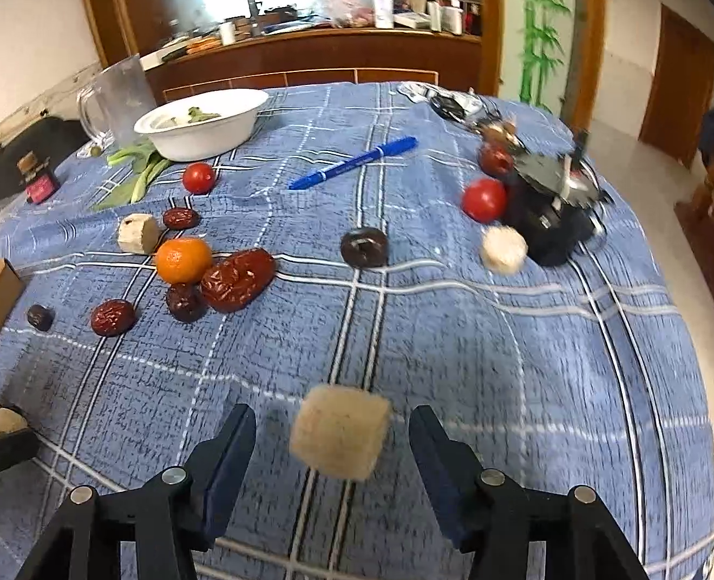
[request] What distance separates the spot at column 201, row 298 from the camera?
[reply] About 17.5 centimeters from the camera.
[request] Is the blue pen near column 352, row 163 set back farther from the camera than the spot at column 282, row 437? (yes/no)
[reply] Yes
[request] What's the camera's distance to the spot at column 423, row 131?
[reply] About 31.7 centimeters from the camera.
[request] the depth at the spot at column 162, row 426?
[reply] Maybe 13.0 centimeters.
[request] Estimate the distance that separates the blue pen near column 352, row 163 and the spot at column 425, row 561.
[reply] Somewhere around 27.6 centimeters.
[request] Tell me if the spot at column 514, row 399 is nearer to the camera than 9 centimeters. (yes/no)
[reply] No
